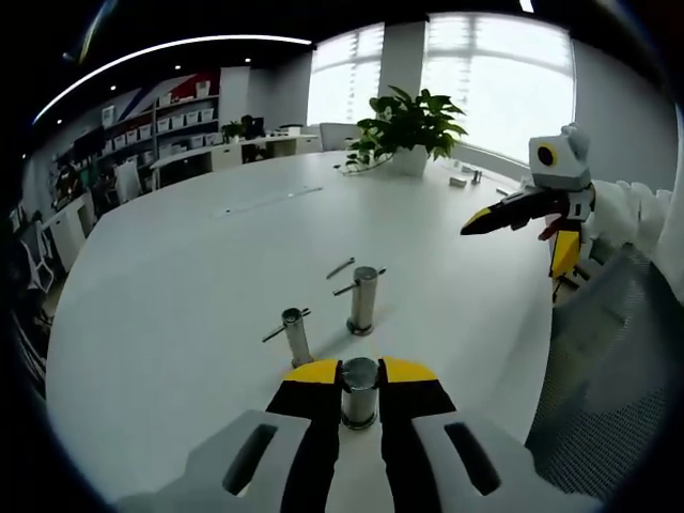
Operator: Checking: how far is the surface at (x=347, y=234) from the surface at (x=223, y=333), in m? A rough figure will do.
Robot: 0.25 meters
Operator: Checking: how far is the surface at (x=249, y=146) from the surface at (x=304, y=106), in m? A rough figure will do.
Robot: 1.38 meters
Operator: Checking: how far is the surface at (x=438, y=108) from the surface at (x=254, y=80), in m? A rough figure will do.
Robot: 5.49 meters
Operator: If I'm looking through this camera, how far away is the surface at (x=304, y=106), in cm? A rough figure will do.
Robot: 364 centimeters
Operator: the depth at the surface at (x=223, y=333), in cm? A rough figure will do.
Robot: 19 centimeters
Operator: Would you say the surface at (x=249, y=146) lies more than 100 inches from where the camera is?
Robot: yes
